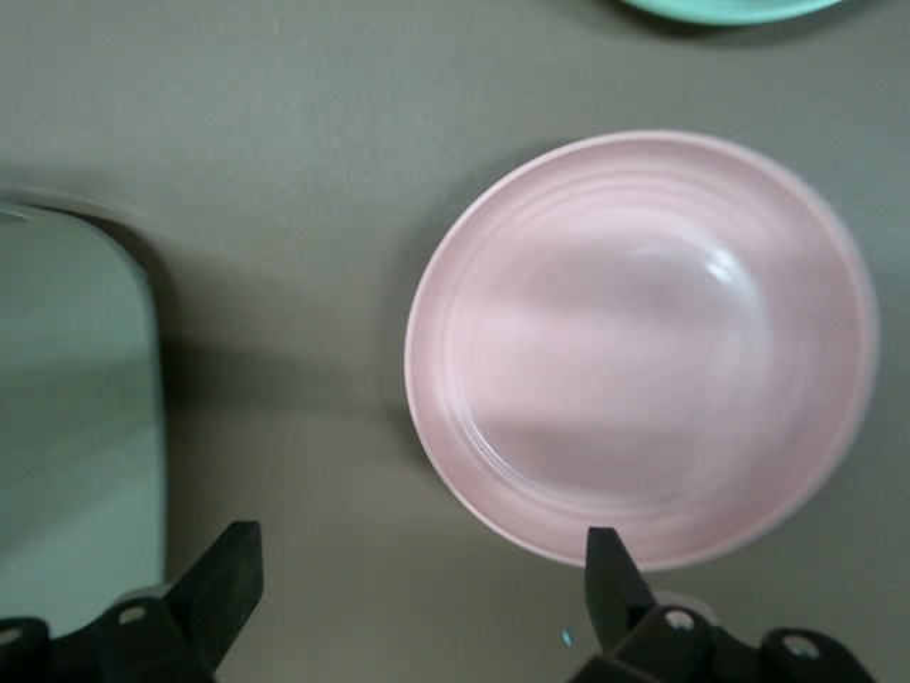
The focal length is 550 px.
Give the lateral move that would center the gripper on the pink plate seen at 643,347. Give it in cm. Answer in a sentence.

I need to move sideways to line up with the pink plate seen at 643,347, and the move is 10 cm right.

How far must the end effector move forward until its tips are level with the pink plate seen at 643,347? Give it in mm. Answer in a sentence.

The pink plate seen at 643,347 lies ahead of the gripper tips, along the gripper axis, by 100 mm.

